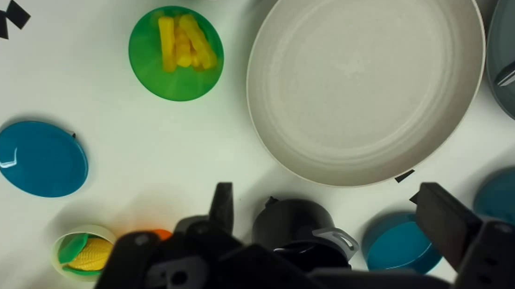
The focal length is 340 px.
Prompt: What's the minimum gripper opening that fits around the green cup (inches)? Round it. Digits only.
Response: 3

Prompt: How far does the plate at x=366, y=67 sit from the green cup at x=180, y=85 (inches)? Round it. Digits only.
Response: 8

